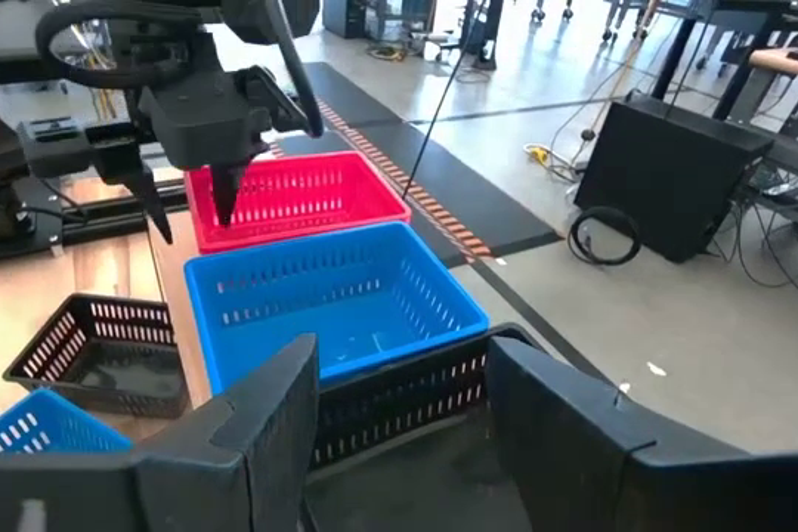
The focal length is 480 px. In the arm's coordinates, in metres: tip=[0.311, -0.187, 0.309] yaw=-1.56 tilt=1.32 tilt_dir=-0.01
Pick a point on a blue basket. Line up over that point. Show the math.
Blue basket: pixel (355, 285)
Where the gripper would land: below the picture
Offset right in the picture: about -0.007 m
Offset up in the picture: about 0.203 m
Picture right, in the arm's axes = (cos(yaw), sin(yaw)) = (cos(-1.56), sin(-1.56)) = (0.011, -1.000)
Picture up, in the arm's axes = (-sin(yaw), cos(yaw)) = (1.000, 0.011)
Move = offset right * picture right + offset up * picture up = -0.007 * (0.011, -1.000) + 0.203 * (1.000, 0.011) = (0.203, 0.009) m
New position = tip + move = (0.311, -0.187) + (0.203, 0.009) = (0.514, -0.178) m
Distance to move = sqrt(0.203^2 + 0.009^2) = 0.203 m
Lined up already (within 0.02 m)? 0.203 >= 0.02, so no
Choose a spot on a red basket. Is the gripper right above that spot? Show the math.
Red basket: pixel (312, 194)
Where the gripper would land: below the picture
Offset right in the picture: about -0.049 m
Offset up in the picture: about 0.312 m
Picture right, in the arm's axes = (cos(yaw), sin(yaw)) = (cos(-1.56), sin(-1.56)) = (0.011, -1.000)
Picture up, in the arm's axes = (-sin(yaw), cos(yaw)) = (1.000, 0.011)
Move = offset right * picture right + offset up * picture up = -0.049 * (0.011, -1.000) + 0.312 * (1.000, 0.011) = (0.311, 0.052) m
New position = tip + move = (0.311, -0.187) + (0.311, 0.052) = (0.622, -0.135) m
Distance to move = sqrt(0.311^2 + 0.052^2) = 0.315 m
Lined up (within 0.02 m)? 0.315 >= 0.02, so no
